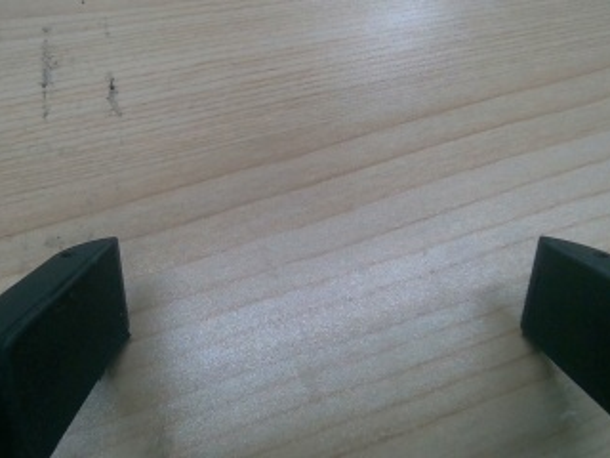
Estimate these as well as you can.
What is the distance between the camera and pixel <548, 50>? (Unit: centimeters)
14.4 centimeters
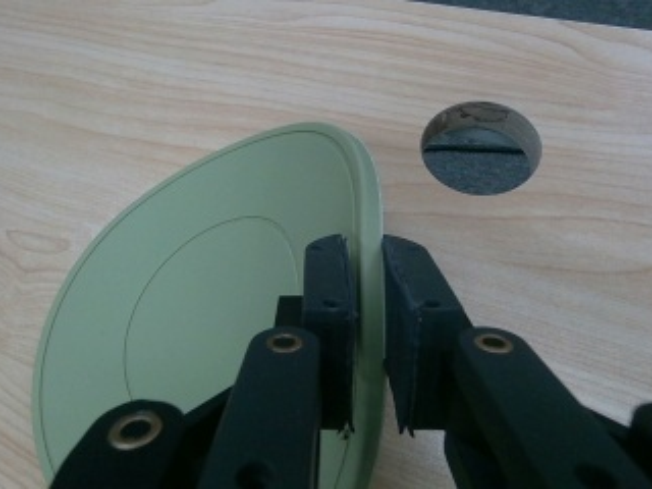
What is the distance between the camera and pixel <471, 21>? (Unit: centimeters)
22.4 centimeters
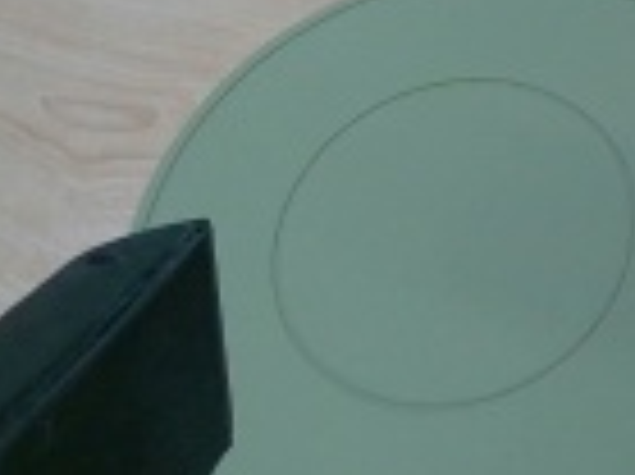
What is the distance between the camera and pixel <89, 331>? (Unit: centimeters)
8.1 centimeters
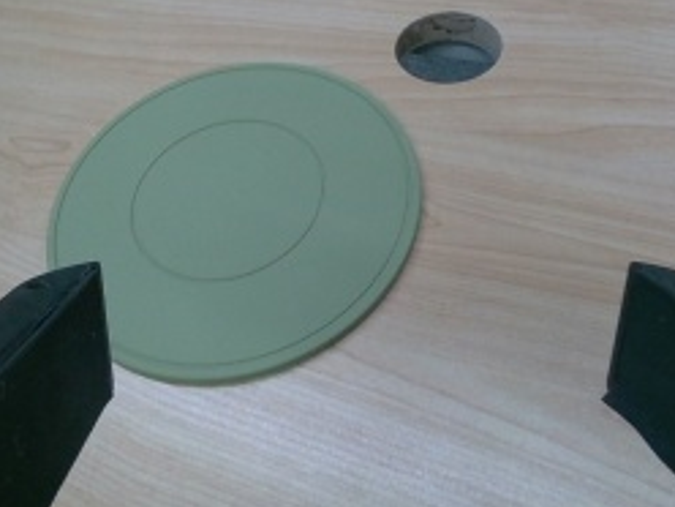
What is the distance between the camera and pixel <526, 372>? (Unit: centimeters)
20.2 centimeters
